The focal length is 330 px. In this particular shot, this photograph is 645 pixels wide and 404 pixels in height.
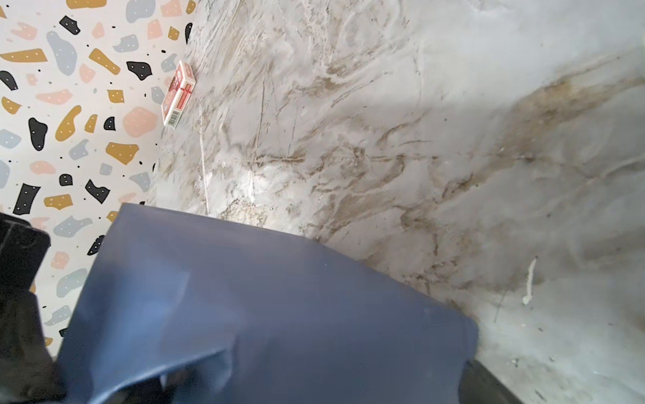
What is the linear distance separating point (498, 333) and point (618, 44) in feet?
0.40

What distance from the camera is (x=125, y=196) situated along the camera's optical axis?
0.65 meters

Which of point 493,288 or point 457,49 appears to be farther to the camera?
point 457,49

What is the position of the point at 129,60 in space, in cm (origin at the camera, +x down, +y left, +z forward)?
(-24.8, 36.2, 60.0)

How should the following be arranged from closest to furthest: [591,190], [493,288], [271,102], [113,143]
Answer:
[591,190] → [493,288] → [271,102] → [113,143]

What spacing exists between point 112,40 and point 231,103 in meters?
0.36

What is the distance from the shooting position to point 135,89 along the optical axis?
61.8cm

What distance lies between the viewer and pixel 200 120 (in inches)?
18.47

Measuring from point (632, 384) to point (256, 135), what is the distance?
0.31 m

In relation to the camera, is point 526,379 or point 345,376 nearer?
point 345,376

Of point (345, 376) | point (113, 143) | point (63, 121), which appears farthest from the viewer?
point (113, 143)

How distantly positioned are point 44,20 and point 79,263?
40.6 centimetres

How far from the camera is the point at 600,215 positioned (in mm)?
133

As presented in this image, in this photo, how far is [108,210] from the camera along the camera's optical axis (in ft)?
2.10

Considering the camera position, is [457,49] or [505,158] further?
[457,49]

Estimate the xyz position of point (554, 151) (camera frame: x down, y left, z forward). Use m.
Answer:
(-0.021, -0.101, 0.147)

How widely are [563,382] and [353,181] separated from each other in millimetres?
144

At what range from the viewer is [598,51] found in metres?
0.14

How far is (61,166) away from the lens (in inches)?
22.74

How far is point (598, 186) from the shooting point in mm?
135

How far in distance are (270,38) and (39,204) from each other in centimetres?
52.3

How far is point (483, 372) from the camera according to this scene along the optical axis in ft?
0.29

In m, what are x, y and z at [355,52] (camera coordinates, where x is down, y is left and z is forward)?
(-0.108, -0.025, 0.253)
